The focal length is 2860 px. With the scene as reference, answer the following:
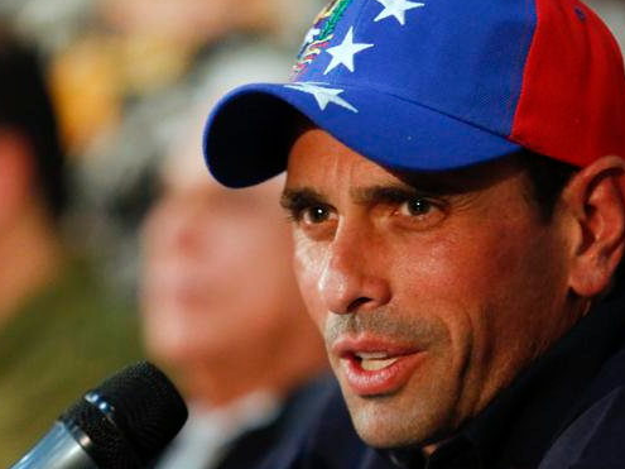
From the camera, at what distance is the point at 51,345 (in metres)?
7.24

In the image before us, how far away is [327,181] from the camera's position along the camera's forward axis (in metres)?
2.84

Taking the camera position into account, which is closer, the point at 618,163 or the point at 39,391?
the point at 618,163

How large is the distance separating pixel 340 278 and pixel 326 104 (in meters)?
0.17

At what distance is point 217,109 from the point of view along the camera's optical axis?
9.75 ft

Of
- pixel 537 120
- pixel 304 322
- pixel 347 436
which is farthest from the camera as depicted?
pixel 304 322

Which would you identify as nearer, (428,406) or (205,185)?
(428,406)

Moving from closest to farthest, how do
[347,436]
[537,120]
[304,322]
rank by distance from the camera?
1. [537,120]
2. [347,436]
3. [304,322]

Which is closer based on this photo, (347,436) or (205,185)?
(347,436)

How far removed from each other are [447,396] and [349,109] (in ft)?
0.97

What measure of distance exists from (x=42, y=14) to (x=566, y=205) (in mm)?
5002

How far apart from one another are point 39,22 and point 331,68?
4.90 metres

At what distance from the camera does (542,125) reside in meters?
2.75

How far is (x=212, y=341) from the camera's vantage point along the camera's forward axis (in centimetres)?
678

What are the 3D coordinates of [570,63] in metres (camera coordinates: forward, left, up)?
(2.82, -0.25, 0.17)

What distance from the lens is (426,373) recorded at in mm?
2767

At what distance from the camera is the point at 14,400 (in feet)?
23.3

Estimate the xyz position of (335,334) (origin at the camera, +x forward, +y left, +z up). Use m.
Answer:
(2.81, -0.02, -0.10)

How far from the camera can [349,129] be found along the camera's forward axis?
2.71m

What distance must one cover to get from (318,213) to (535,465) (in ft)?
1.29

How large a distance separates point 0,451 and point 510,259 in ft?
14.0

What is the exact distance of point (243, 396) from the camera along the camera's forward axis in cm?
653

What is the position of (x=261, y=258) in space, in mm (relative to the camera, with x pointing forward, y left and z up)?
(6622, 117, -55)
